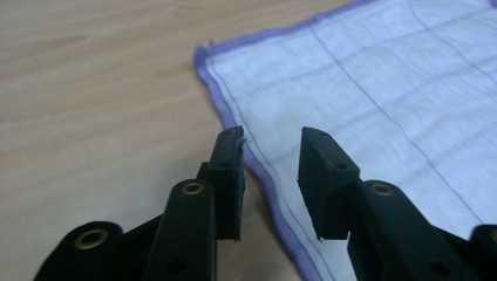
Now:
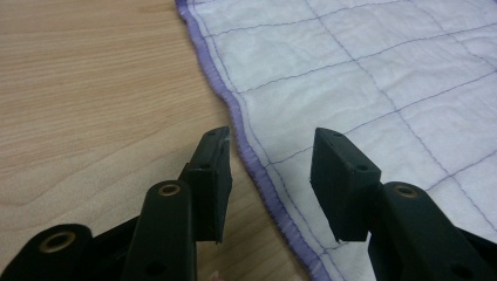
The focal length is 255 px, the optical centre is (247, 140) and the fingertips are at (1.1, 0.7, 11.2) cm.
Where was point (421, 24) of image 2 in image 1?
[443, 56]
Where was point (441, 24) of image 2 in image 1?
[463, 54]
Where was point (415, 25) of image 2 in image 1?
[437, 59]
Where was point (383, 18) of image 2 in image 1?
[404, 55]
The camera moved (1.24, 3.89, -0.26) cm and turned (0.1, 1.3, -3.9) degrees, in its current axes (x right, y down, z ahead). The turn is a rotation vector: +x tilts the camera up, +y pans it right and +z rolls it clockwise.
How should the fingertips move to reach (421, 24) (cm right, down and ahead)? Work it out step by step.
Match in image 1: (443, 56)
Lens distortion: small
Without the rotation = (443, 56) rotated by (-0.1, -1.3, 3.9) degrees = (439, 71)
Disparity in y = 71 − 24 = 47 px
Pixels from centre = 71 − 140 = -69 px
Depth = (focal length × move down − pixels from centre × move ahead) ÷ disparity = (255 × 3.89 − (-69) × (-0.26)) ÷ 47 = (991.95 − 17.94) ÷ 47 = 974.01 ÷ 47 = 20.7 cm
Right of the camera ≈ 14.3 cm
Down from the camera ≈ -9.6 cm
Offset = (right, down, depth) − fingertips = (14.3, -9.6, 20.7) − (1.1, 0.7, 11.2) = (13.2, -10.3, 9.5) cm
Between the fingers? no
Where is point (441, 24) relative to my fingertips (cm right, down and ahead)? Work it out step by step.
Match in image 1: (463, 54)
Lens distortion: small
Without the rotation = (463, 54) rotated by (-0.1, -1.3, 3.9) degrees = (458, 71)
Disparity in y = 71 − 24 = 47 px
Pixels from centre = 71 − 140 = -69 px
Depth = (focal length × move down − pixels from centre × move ahead) ÷ disparity = (255 × 3.89 − (-69) × (-0.26)) ÷ 47 = (991.95 − 17.94) ÷ 47 = 974.01 ÷ 47 = 20.7 cm
Right of the camera ≈ 16.0 cm
Down from the camera ≈ -9.6 cm
Offset = (right, down, depth) − fingertips = (16.0, -9.6, 20.7) − (1.1, 0.7, 11.2) = (14.9, -10.3, 9.5) cm
Between the fingers? no
